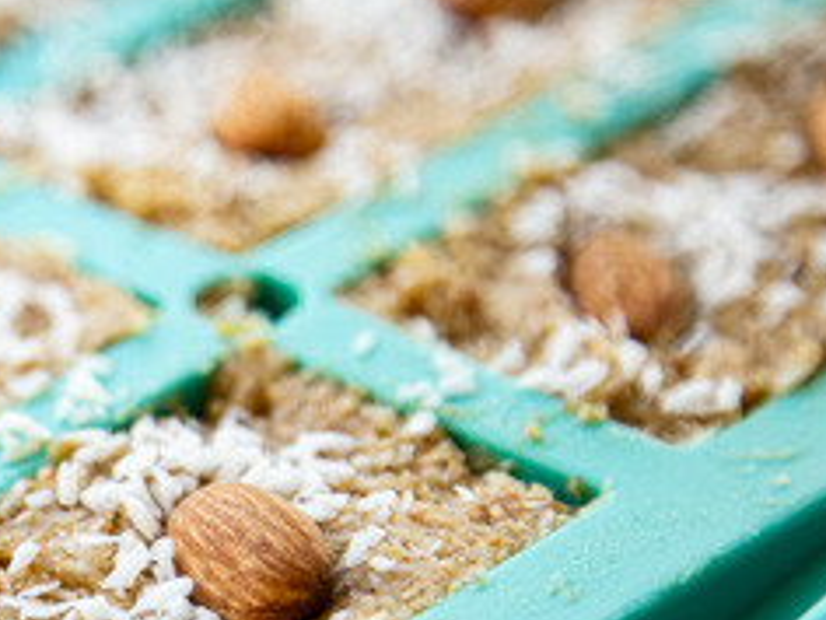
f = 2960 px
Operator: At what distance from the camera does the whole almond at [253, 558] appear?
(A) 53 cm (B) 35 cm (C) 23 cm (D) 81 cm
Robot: B
